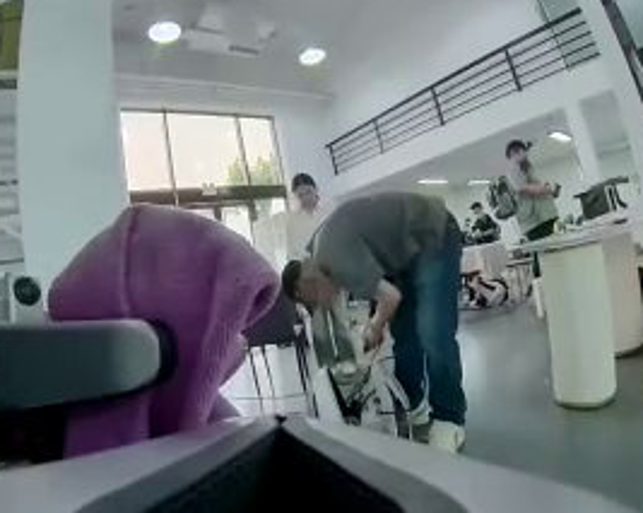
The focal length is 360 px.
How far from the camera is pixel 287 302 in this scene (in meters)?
2.383

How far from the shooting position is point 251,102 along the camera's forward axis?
7.286 m

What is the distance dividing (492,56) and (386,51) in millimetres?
2352

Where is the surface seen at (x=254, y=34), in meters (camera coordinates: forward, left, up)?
(5.671, 1.128, 3.878)

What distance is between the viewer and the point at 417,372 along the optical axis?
62.40 inches

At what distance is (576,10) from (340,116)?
16.685ft

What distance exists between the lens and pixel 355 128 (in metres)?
7.556

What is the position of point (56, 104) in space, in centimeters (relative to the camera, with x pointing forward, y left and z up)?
(73.1, 65.6, 37.9)

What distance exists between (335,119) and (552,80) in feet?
15.470

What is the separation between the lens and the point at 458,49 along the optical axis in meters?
5.650

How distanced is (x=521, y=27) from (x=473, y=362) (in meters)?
5.373

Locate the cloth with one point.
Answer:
(157,316)

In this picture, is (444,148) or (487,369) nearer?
(487,369)

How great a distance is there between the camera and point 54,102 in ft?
2.383

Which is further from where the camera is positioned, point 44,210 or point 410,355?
point 410,355

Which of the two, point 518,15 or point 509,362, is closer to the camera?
point 509,362

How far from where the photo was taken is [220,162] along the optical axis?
707.8 cm

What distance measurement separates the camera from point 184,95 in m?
6.393
